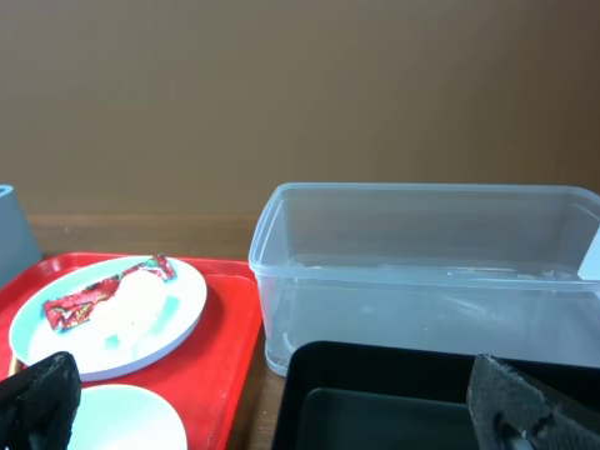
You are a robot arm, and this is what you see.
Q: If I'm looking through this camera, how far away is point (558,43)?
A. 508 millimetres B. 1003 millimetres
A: A. 508 millimetres
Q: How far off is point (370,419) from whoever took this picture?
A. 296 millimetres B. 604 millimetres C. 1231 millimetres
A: A. 296 millimetres
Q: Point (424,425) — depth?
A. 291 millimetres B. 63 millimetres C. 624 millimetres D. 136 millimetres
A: A. 291 millimetres
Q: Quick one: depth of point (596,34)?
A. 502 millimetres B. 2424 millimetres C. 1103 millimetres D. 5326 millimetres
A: A. 502 millimetres
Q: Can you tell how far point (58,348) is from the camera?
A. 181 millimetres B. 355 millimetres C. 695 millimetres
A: B. 355 millimetres
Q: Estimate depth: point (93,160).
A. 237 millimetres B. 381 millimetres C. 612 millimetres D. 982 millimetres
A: C. 612 millimetres
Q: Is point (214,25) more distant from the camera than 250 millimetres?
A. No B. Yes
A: B. Yes
